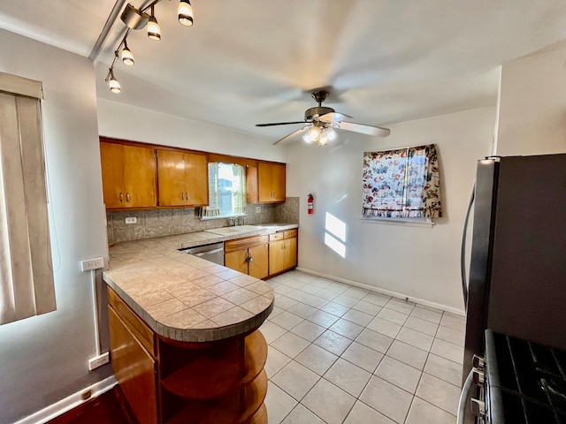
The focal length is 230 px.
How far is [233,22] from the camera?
51.1 inches

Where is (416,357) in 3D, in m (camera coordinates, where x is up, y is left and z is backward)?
(-1.37, -1.25, -2.14)

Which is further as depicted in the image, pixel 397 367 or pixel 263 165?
pixel 263 165

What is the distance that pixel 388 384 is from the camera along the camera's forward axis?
1836 mm

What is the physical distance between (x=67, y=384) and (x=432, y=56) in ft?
11.5

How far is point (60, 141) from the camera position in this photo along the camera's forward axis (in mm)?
1547

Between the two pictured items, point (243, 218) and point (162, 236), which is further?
point (243, 218)

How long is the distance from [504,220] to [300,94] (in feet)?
6.12

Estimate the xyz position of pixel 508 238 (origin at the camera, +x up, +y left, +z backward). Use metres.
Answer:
(-0.14, -1.21, -1.22)

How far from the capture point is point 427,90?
2146 millimetres

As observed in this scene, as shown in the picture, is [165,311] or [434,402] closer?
[165,311]

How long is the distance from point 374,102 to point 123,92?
100 inches

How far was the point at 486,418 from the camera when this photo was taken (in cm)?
73

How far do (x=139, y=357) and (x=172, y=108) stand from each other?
2.48 metres

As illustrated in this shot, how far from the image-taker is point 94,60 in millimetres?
1645

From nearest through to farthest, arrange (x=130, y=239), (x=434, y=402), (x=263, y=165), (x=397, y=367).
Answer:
(x=434, y=402), (x=397, y=367), (x=130, y=239), (x=263, y=165)

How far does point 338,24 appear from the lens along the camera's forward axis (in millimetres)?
1302

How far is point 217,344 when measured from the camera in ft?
3.36

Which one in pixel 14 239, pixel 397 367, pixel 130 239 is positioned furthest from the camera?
pixel 130 239

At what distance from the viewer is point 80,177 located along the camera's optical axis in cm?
164

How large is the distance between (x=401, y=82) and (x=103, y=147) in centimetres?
298

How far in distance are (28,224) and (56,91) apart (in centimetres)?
89

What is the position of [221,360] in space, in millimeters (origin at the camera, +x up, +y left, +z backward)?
(-825, 340, -1258)
